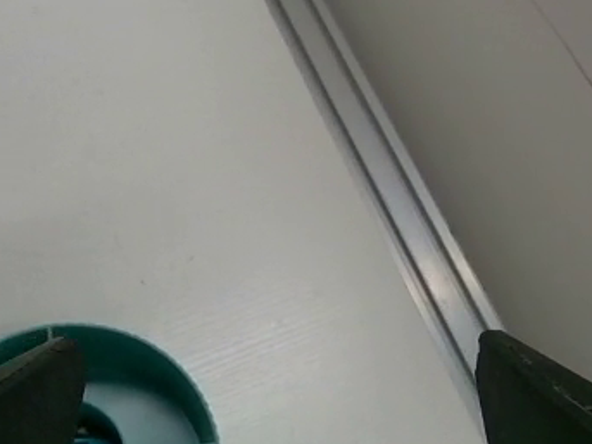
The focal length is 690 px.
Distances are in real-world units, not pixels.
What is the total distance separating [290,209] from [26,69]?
8.94 inches

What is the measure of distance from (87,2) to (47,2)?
0.031m

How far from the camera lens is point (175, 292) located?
46.2 cm

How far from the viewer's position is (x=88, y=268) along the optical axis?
18.08 inches

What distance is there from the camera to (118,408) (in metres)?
0.393

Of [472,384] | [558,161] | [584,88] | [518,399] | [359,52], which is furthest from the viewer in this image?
[359,52]

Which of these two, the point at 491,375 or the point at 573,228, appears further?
the point at 573,228

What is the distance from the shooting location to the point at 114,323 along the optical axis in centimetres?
44.4

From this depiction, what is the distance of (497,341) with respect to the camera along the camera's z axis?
133 millimetres

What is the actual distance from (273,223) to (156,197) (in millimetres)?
86

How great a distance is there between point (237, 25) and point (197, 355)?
28.8cm

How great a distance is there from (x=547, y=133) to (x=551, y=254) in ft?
0.275

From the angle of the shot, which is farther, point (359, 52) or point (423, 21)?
point (359, 52)

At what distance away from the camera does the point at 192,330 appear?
0.452 meters

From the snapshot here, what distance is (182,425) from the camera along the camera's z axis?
1.295ft

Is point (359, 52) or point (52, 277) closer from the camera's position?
point (52, 277)

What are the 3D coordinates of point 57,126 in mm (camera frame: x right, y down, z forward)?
(-175, -69, 505)

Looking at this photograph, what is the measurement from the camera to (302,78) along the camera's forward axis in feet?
1.868

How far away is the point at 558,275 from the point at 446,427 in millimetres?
131

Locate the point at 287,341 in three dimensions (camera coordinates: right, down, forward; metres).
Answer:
(-0.006, 0.081, 0.461)

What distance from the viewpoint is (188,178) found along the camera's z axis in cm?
50.5

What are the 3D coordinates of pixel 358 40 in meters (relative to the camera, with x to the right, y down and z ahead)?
(0.056, -0.161, 0.618)

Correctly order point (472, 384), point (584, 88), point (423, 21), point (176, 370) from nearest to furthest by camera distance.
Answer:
point (176, 370) < point (584, 88) < point (472, 384) < point (423, 21)
